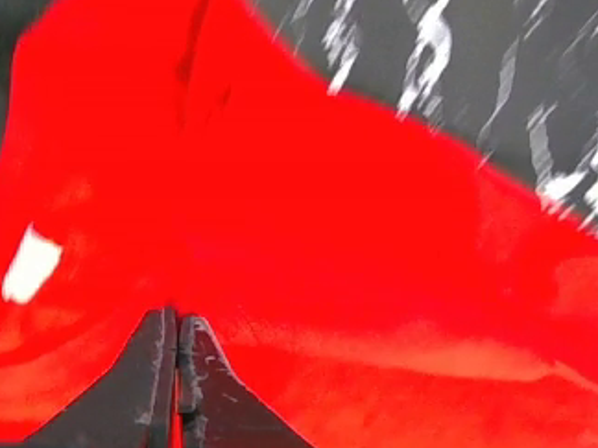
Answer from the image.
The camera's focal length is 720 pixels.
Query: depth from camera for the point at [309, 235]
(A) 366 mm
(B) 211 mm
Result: (A) 366 mm
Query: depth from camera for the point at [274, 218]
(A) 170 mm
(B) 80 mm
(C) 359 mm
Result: (C) 359 mm
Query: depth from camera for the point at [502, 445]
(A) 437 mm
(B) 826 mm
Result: (A) 437 mm
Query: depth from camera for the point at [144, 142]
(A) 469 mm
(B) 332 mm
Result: (B) 332 mm
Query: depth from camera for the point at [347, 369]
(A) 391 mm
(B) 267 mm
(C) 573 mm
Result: (A) 391 mm
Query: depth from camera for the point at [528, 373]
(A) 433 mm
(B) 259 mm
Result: (A) 433 mm
